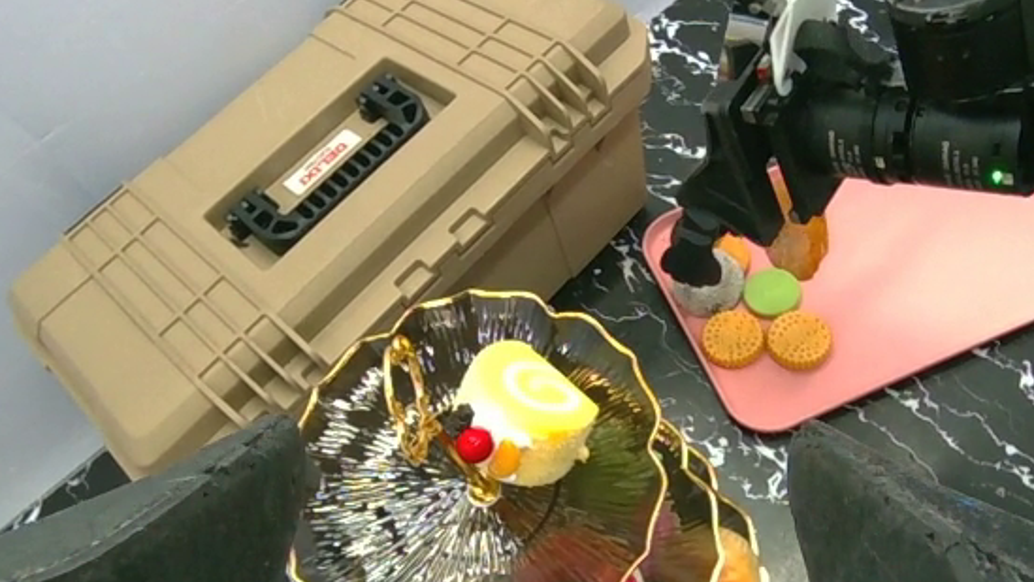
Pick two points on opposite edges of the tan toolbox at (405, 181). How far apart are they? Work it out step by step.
Actual size: about 41.9 cm
Edge pixels: (104, 432), (617, 6)
Size in the image = sqrt((617 - 104)^2 + (432 - 6)^2) = 667 px
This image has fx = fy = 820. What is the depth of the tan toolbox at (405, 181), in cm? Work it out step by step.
Depth = focal length * actual size / size in the image = 820 * 41.9 / 667 = 51.5 cm
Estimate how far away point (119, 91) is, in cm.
59.8
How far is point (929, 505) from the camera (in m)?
0.099
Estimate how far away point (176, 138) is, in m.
0.642
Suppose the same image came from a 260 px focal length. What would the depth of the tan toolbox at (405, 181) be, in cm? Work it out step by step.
Depth = focal length * actual size / size in the image = 260 * 41.9 / 667 = 16.3 cm
